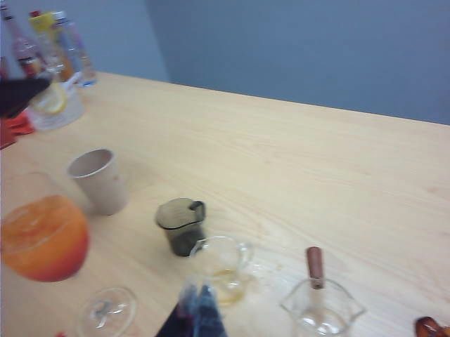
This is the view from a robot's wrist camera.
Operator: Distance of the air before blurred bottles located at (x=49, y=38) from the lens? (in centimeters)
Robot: About 99.8 centimeters.
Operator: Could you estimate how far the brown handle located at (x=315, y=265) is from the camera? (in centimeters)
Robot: Maybe 34.9 centimeters.
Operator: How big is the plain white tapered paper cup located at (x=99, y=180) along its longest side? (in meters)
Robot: About 0.111 meters.
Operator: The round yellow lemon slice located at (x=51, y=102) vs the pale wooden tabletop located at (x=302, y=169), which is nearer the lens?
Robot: That's the round yellow lemon slice.
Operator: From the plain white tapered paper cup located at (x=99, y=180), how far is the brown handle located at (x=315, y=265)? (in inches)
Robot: Looks like 13.3 inches.
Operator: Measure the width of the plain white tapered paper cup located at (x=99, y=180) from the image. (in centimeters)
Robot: My estimate is 5.9 centimeters.
